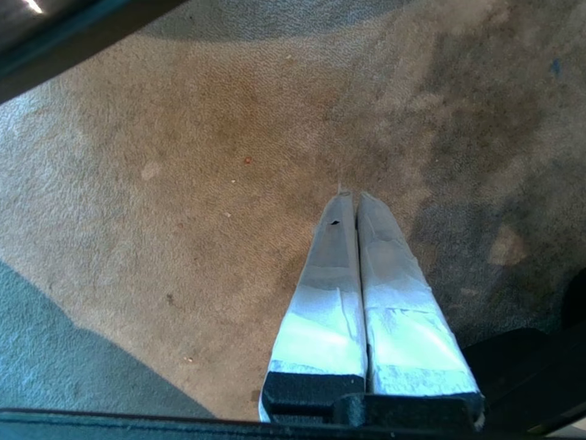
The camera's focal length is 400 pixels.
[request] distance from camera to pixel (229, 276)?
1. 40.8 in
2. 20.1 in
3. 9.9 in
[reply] 2
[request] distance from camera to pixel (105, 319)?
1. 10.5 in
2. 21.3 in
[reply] 2
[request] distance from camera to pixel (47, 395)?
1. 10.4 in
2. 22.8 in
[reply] 2
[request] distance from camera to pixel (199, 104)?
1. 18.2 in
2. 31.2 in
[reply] 1
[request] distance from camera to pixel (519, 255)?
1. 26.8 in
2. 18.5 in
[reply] 2
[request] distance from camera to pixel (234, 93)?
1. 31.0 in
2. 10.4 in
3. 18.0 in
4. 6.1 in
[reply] 3
